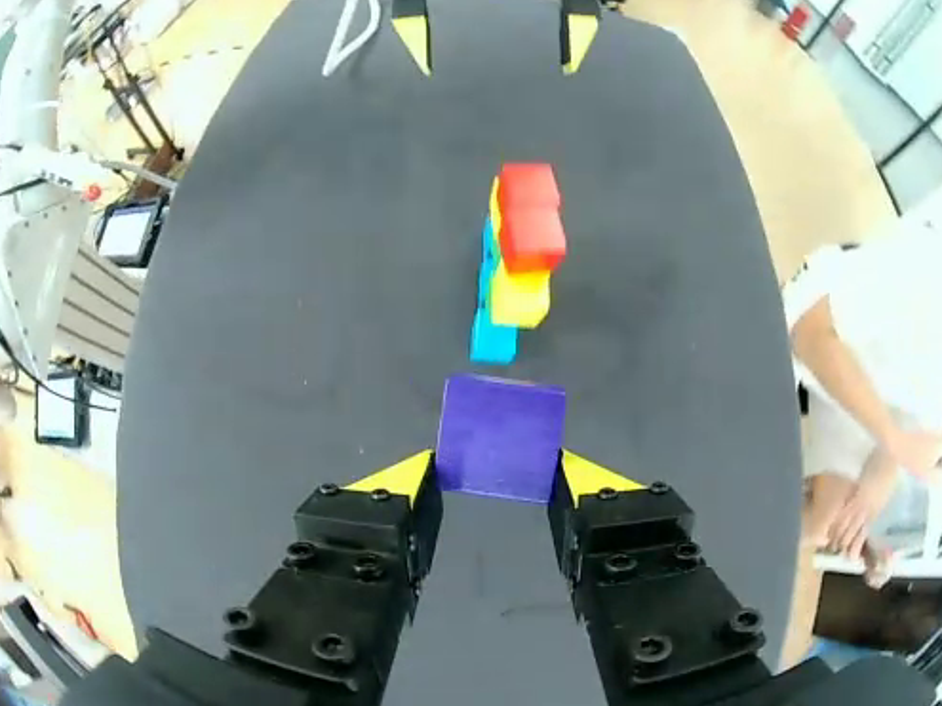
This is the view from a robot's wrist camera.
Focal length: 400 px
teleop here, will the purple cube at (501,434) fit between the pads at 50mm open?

Yes.

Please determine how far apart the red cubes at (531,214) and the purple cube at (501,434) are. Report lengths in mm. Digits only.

158

